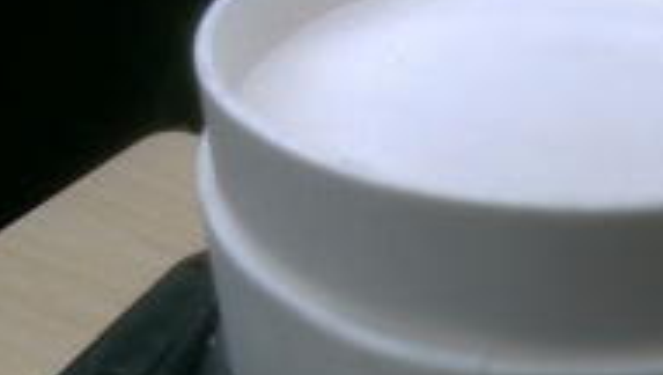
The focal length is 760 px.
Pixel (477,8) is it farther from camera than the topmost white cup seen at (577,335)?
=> yes
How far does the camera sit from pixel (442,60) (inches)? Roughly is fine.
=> 3 in
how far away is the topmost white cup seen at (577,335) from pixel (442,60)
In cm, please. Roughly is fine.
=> 4 cm
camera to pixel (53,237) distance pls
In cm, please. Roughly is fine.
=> 53 cm
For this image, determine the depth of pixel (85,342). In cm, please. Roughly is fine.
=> 44 cm
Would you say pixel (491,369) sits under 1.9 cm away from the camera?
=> no
